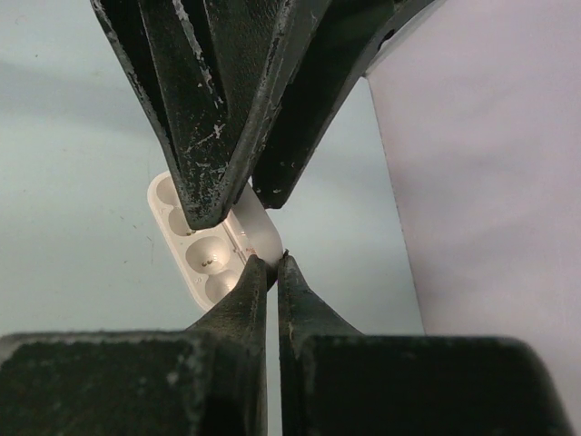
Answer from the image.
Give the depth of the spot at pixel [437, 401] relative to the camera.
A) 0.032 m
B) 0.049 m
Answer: A) 0.032 m
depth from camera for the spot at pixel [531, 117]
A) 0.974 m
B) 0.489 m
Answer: B) 0.489 m
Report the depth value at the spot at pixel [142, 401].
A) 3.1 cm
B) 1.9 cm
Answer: A) 3.1 cm
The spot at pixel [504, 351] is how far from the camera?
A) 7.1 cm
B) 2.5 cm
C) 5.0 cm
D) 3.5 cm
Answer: D) 3.5 cm
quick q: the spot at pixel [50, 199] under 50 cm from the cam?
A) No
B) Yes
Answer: B) Yes
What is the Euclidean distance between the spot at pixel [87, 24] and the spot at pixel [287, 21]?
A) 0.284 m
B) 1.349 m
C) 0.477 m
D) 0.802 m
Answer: C) 0.477 m
